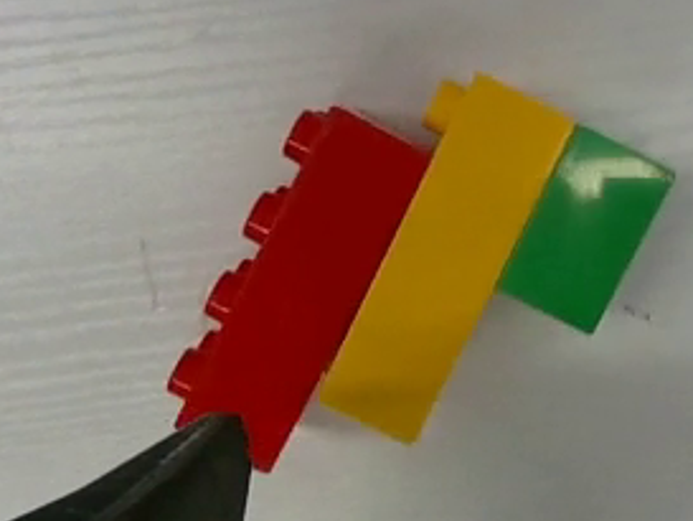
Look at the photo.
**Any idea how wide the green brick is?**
0.019 m

